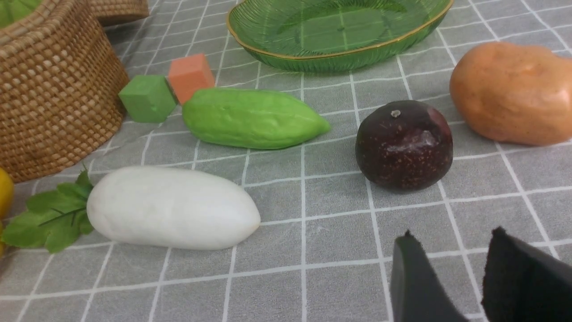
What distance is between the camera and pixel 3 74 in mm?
319

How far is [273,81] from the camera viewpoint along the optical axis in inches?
16.51

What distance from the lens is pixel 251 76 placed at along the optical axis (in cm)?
43.8

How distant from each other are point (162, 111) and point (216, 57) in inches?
4.60

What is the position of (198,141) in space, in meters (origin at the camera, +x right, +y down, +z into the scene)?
(-0.089, -0.025, 0.374)

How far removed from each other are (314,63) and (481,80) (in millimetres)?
159

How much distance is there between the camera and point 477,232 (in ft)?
0.812

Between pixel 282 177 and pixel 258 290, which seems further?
pixel 282 177

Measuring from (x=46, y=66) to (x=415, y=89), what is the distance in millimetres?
317

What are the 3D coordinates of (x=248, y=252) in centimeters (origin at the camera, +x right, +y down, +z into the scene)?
(-3.1, 5.6, 27.3)

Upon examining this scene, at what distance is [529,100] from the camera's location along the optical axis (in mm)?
256

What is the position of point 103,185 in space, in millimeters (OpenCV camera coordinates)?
(-133, 12, 282)

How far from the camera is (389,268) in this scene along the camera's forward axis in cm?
24.1

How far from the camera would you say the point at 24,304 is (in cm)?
28.1

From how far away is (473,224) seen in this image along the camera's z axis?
25.2 centimetres

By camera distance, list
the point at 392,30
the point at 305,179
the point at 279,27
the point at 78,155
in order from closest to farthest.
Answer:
the point at 305,179 < the point at 78,155 < the point at 392,30 < the point at 279,27

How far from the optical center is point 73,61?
361 millimetres

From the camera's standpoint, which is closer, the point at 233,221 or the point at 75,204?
the point at 233,221

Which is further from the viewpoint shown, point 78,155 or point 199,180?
point 78,155

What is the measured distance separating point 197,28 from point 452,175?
1.382ft

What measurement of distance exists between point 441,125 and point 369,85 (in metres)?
0.133

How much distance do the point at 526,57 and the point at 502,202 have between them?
9.7 cm

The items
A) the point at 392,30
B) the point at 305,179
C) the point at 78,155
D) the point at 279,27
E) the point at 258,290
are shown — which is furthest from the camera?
the point at 279,27
